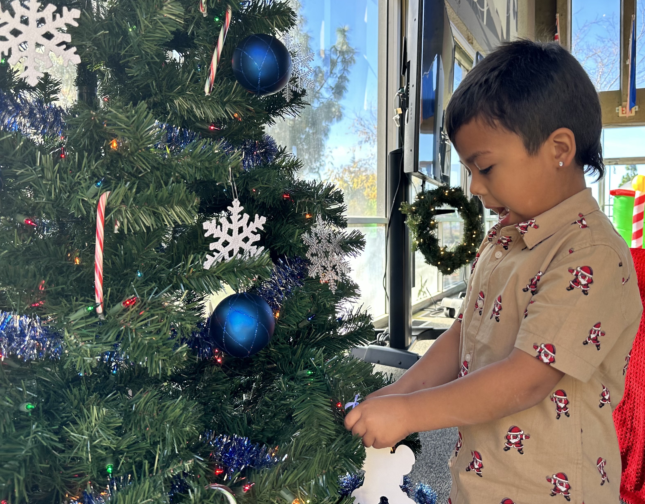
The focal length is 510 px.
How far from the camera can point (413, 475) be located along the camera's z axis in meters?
1.54

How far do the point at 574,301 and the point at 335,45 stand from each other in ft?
8.95

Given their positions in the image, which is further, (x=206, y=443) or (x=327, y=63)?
(x=327, y=63)

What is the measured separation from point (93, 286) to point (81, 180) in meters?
0.13

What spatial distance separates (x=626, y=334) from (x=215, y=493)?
23.3 inches

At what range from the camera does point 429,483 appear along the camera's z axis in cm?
150

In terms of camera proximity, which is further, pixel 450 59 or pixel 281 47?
pixel 450 59

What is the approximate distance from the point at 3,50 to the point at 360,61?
3.09m

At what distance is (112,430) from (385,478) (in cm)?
37

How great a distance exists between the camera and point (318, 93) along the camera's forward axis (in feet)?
9.48

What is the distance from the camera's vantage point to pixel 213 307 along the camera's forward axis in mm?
1850

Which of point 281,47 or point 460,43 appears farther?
point 460,43

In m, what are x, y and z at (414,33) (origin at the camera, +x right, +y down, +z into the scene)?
(0.34, -0.82, 1.91)

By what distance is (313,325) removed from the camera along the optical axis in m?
0.84

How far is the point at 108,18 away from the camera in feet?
1.93

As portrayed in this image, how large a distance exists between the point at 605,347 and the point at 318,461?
40 cm

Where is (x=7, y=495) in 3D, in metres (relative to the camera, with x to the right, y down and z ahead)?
(-0.29, 0.22, 0.47)

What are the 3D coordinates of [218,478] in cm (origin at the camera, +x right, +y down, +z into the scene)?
(-12, 26, 60)

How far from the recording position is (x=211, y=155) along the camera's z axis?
577 millimetres

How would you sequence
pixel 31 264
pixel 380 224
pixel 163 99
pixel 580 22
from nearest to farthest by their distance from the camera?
1. pixel 31 264
2. pixel 163 99
3. pixel 380 224
4. pixel 580 22

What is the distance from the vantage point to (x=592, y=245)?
0.69 m

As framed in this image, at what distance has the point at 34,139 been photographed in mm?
675

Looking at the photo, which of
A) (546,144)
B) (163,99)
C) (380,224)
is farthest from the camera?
(380,224)
